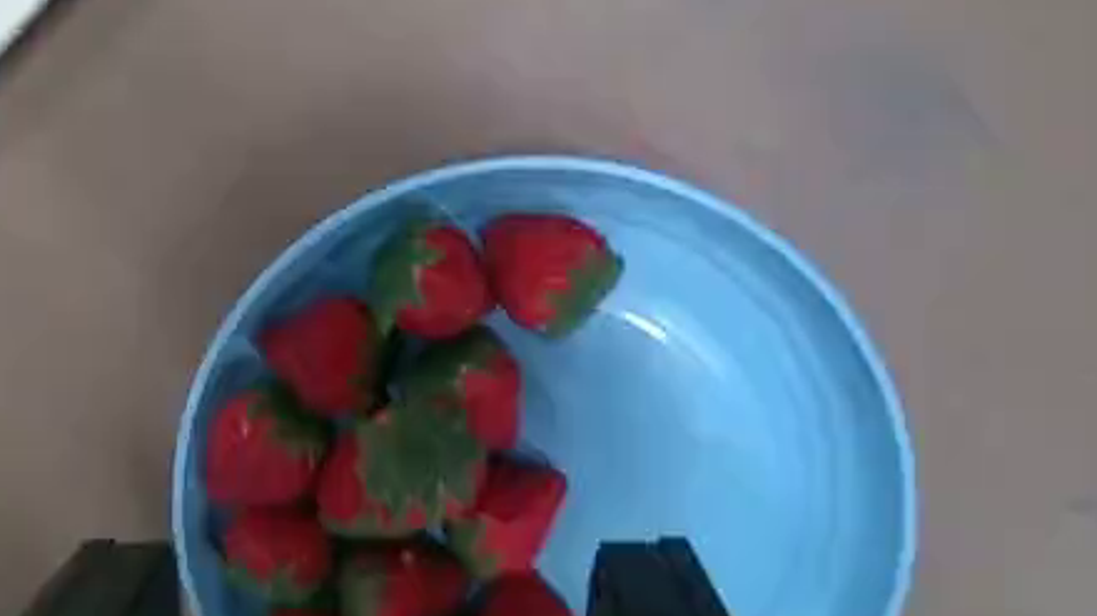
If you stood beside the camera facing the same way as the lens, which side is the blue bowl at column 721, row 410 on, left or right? right
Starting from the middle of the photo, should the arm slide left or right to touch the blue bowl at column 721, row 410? right
